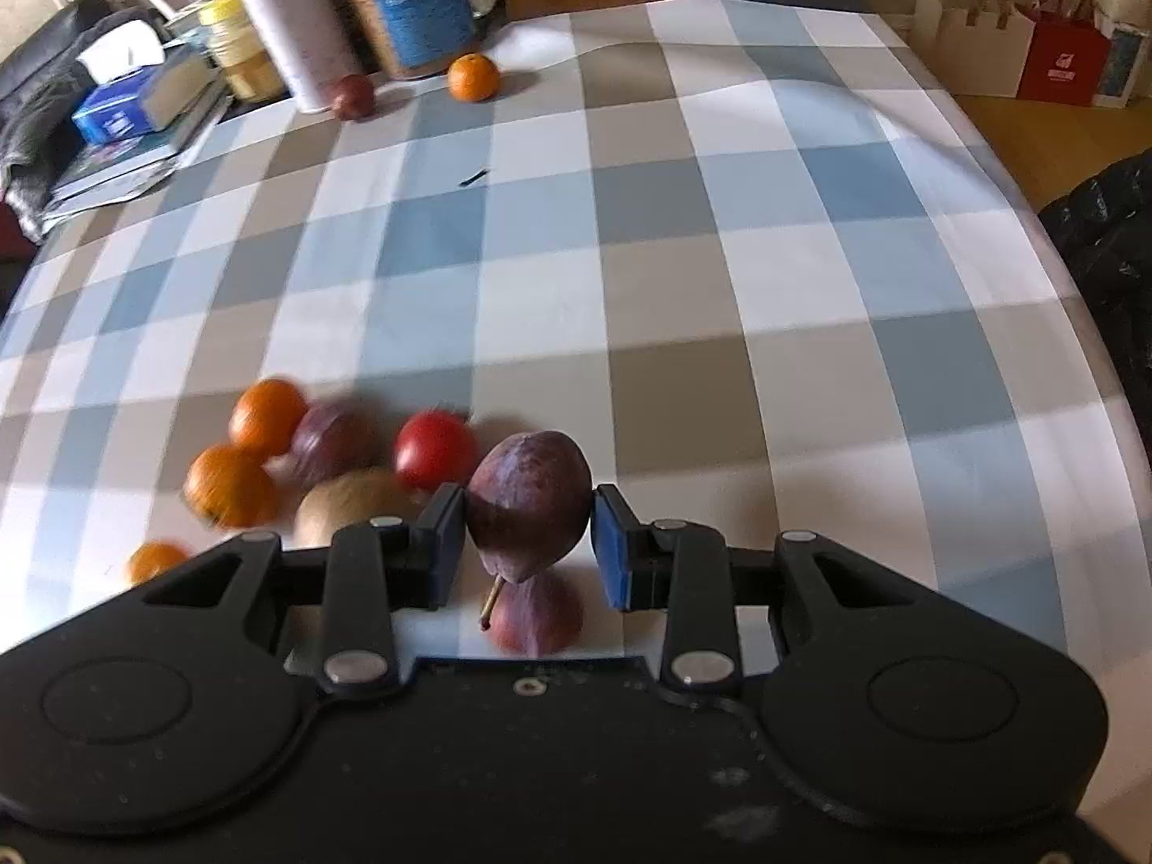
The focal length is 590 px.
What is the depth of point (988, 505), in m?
0.189
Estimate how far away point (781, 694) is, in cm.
4.9
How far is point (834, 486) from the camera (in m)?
0.213
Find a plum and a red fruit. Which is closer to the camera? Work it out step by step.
Plum: at (528, 497), depth ≈ 13.1 cm
Red fruit: at (436, 447), depth ≈ 23.0 cm
Compare the depths: 13.1 < 23.0
Closer to the camera: plum
